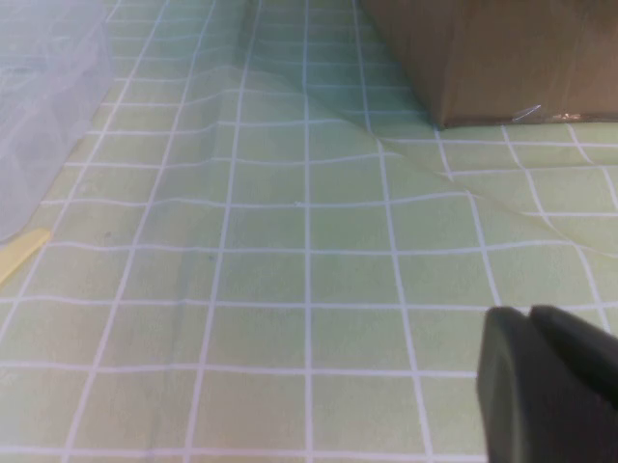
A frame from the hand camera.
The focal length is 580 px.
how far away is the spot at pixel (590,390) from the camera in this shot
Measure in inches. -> 3.2 inches
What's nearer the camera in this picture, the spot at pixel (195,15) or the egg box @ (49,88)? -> The egg box @ (49,88)
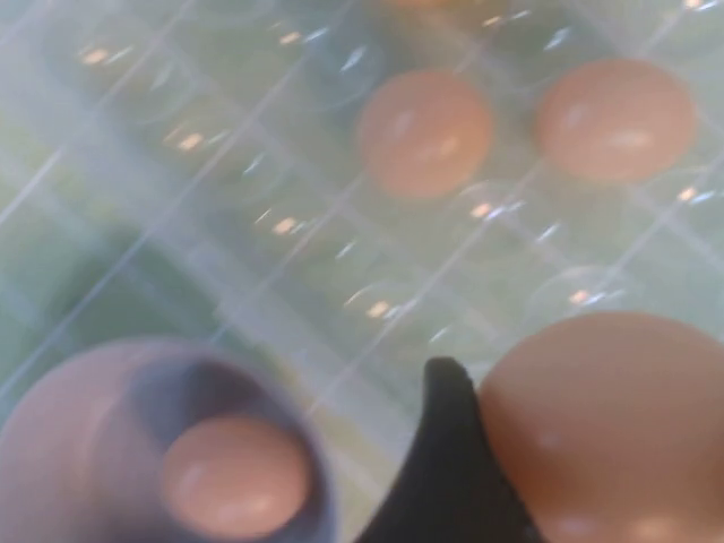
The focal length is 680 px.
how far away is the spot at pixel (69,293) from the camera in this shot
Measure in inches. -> 10.9 inches
